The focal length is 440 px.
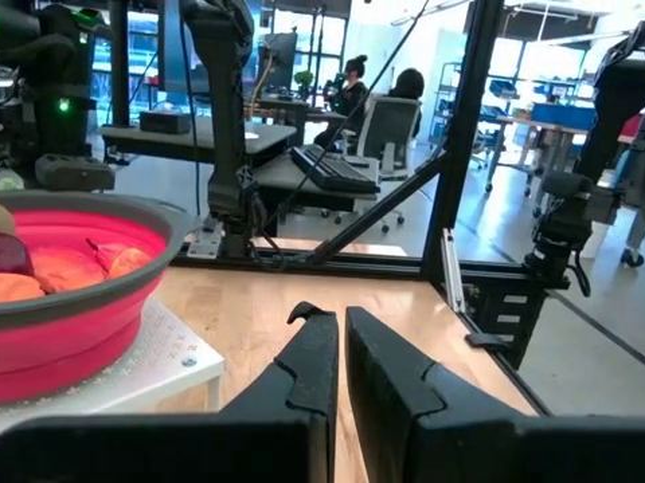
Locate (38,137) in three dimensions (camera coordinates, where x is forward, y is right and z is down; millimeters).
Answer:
(375, -256, -94)

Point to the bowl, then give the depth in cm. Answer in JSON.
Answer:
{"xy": [12, 350], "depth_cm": 20.0}

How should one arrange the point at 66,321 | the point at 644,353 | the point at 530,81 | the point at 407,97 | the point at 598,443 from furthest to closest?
the point at 530,81 > the point at 407,97 > the point at 644,353 > the point at 66,321 > the point at 598,443

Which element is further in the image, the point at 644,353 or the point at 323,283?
the point at 644,353

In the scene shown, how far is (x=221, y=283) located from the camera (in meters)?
0.704

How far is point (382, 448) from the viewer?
7.5 cm

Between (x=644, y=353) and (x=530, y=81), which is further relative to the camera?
(x=530, y=81)

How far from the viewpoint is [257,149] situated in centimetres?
127.0

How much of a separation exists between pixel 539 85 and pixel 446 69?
1.093 metres

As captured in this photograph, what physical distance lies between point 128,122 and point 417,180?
2.934 ft

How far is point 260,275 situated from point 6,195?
0.459 metres

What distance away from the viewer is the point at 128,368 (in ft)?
0.907

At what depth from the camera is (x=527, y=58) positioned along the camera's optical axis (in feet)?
16.689

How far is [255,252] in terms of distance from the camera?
0.785m

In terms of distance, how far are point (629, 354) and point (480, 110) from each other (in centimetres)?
239.0

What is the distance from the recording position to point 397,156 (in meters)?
3.616

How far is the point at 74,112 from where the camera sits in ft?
1.263

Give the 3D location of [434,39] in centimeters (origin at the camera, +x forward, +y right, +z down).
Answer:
(489.1, 123.4, -223.9)
